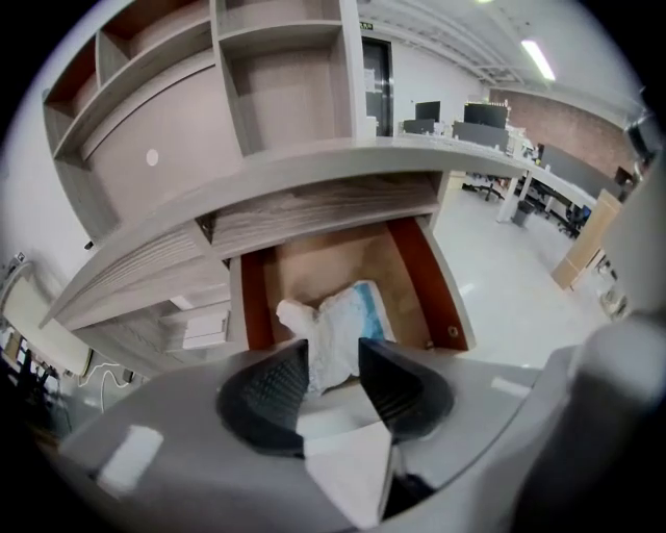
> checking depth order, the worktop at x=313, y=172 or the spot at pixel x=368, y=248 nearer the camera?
the worktop at x=313, y=172
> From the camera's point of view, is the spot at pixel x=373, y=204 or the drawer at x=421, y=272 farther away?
the drawer at x=421, y=272
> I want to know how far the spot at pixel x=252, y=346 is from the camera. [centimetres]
10.5 centimetres
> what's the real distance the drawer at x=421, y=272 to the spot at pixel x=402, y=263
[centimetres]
3.4 centimetres
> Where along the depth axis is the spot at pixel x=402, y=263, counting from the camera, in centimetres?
18.7 centimetres
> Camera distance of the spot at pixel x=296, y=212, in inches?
4.3 inches
